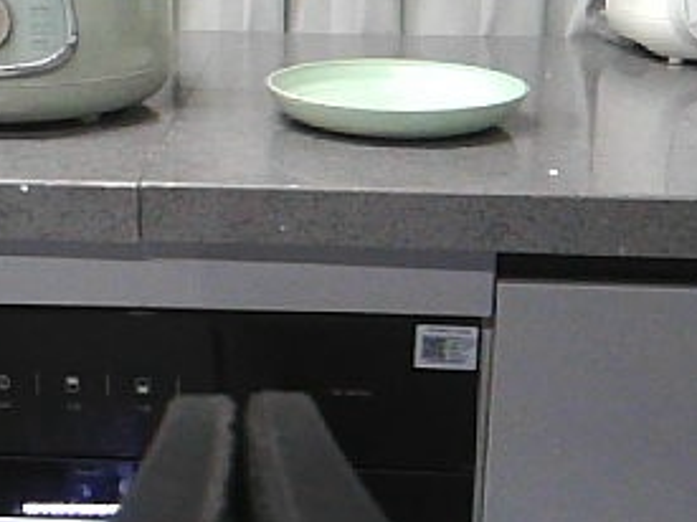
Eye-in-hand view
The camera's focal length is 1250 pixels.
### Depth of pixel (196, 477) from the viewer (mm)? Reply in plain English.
Measured from the camera, pixel (196, 477) is 99 mm away.

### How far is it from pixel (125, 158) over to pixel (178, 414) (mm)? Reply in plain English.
In the real scene, pixel (125, 158) and pixel (178, 414) are separated by 744 mm, point to point.

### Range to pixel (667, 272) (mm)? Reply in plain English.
The picture puts pixel (667, 272) at a depth of 819 mm.

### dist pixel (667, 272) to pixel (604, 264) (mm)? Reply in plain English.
Going straight from pixel (667, 272) to pixel (604, 264) covers 39 mm.

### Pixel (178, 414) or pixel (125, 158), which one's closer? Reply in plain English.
In the depth comparison of pixel (125, 158) and pixel (178, 414), the closer one is pixel (178, 414).

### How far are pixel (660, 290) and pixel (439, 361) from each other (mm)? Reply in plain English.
The straight-line distance between pixel (660, 290) and pixel (439, 361) is 145 mm.

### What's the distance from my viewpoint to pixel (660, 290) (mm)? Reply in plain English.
Looking through the camera, pixel (660, 290) is about 815 mm away.

